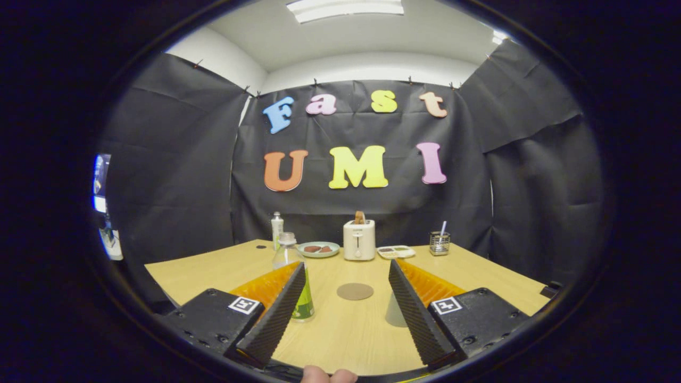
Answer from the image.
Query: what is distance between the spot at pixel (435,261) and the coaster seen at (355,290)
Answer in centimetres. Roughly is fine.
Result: I get 34 centimeters.
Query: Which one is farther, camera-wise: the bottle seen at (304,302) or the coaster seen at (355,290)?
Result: The coaster, it's more distant.
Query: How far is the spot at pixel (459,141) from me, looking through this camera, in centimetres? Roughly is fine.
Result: It's about 92 centimeters away.
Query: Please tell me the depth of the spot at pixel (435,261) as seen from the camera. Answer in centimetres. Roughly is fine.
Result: It's roughly 53 centimeters from the lens.
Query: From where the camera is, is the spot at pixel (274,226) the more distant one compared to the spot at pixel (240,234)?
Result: Nope.
